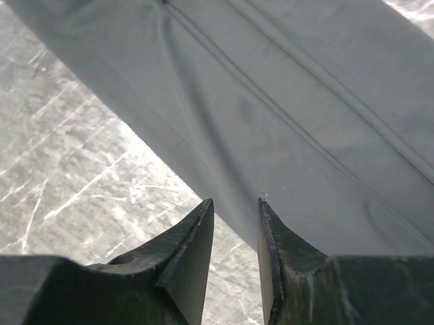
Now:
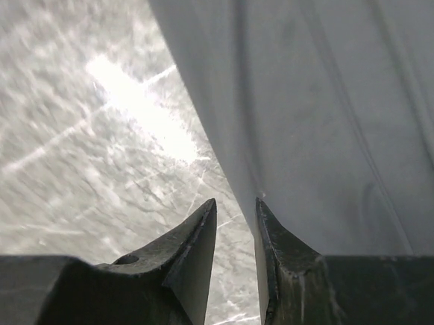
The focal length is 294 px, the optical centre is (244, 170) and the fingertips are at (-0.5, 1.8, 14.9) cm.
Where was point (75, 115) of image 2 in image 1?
[102, 164]
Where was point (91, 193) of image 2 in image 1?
[119, 230]
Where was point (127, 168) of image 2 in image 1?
[148, 204]
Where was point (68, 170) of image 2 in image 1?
[98, 211]
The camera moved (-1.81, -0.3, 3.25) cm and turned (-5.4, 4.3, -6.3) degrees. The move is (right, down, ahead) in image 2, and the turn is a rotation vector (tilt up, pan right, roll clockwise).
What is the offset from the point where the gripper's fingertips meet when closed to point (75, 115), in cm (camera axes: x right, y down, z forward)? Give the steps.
Same point in image 1: (102, 164)
Lens distortion: small
Without the rotation = (102, 164) rotated by (5.4, -4.3, 6.3) degrees = (75, 118)
Disparity in y = 118 - 115 = 3 px, too small to triangulate
Estimated depth ≈ 27.5 cm
Right of the camera ≈ -16.0 cm
Down from the camera ≈ -5.3 cm
From the fingertips = (right, down, depth) - fingertips = (-16.0, -5.3, 27.5) - (-0.5, 1.8, 14.9) = (-15.5, -7.1, 12.6) cm
Would the fingertips close on that exact spot? no
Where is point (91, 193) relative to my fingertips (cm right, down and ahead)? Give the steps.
Same point in image 1: (119, 230)
Lens distortion: small
Without the rotation = (119, 230) rotated by (5.4, -4.3, 6.3) degrees = (89, 188)
Disparity in y = 188 - 193 = -5 px, too small to triangulate
Estimated depth ≈ 28.4 cm
Right of the camera = (x - centre x) * depth / focal length = (91 - 244) * 28.4 / 294 = -14.8 cm
Down from the camera = (y - centre y) * depth / focal length = (193 - 170) * 28.4 / 294 = 2.2 cm
From the fingertips = (right, down, depth) - fingertips = (-14.8, 2.2, 28.4) - (-0.5, 1.8, 14.9) = (-14.3, 0.4, 13.5) cm
Would the fingertips close on that exact spot? no
